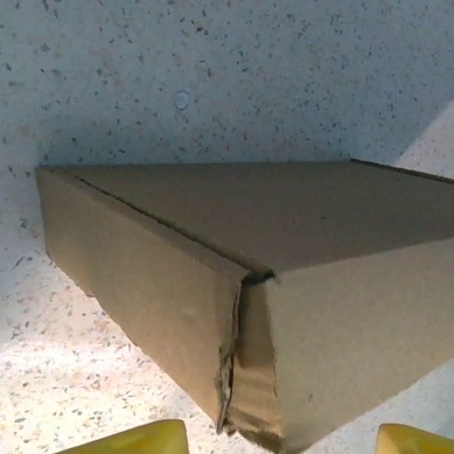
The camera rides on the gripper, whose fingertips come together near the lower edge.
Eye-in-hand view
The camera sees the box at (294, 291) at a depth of 0.09 metres.
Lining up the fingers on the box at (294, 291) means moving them 0.00 metres to the right and 0.03 metres up.
